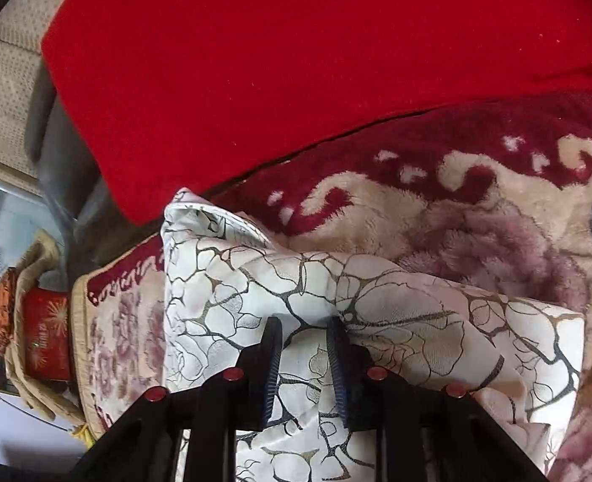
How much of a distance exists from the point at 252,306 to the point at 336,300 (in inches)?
1.60

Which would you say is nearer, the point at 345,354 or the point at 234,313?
the point at 345,354

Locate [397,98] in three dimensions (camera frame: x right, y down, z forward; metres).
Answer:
(0.088, -0.127, 0.191)

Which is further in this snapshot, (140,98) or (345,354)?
(140,98)

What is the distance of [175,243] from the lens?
158mm

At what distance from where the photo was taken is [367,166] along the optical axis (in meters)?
0.18

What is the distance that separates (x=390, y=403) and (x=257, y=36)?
0.28m

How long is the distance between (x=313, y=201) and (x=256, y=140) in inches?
4.52

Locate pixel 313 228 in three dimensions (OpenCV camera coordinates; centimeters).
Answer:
(1.3, -0.9, 18.5)

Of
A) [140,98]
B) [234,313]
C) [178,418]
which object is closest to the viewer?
[178,418]

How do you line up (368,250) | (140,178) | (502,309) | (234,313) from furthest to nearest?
(140,178)
(368,250)
(234,313)
(502,309)

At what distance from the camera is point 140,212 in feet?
1.20

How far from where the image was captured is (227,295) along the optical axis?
5.01 inches

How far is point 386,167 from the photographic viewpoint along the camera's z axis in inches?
6.78

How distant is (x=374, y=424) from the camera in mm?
61

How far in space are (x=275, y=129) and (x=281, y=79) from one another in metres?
0.05

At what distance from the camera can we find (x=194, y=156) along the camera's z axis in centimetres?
28.8

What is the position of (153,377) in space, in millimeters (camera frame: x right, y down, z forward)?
(-172, 160, 245)

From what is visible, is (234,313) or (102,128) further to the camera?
(102,128)

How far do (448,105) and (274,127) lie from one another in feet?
0.55

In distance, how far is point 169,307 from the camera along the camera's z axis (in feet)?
0.52

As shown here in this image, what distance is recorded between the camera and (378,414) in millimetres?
61

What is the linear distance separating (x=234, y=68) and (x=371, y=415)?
11.31 inches
